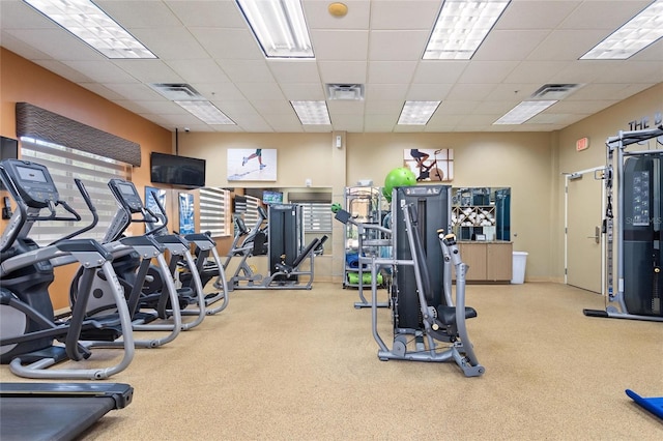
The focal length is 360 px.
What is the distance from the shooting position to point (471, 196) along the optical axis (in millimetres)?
7531

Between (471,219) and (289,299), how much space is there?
423cm

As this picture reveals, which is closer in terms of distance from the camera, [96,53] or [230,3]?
[230,3]

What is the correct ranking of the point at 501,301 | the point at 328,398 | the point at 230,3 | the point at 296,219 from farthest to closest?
the point at 296,219, the point at 501,301, the point at 230,3, the point at 328,398

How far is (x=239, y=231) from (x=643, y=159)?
20.4 feet

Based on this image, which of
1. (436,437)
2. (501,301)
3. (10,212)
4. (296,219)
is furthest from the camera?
(296,219)

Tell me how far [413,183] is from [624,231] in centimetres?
291

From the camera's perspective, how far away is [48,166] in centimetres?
451

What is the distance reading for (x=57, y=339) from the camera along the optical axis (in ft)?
9.73

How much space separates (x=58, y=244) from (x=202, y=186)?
500cm

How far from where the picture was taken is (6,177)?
263 cm

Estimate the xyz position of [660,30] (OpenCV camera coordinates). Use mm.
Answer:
(3422, -1978, 3699)

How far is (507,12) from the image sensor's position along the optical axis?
3.30 metres

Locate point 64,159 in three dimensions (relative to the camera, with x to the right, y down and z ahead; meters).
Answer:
(-3.59, -0.82, 4.79)

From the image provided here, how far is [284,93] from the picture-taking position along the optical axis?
17.6ft

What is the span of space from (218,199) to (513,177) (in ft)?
20.7

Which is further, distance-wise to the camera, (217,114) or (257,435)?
(217,114)

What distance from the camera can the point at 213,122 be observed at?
695 cm

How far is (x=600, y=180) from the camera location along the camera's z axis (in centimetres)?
604

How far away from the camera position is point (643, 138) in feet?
14.7

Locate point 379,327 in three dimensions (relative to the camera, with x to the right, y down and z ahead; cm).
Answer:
(57, 127, 421)

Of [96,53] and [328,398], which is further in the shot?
[96,53]

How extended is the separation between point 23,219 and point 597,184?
777 centimetres
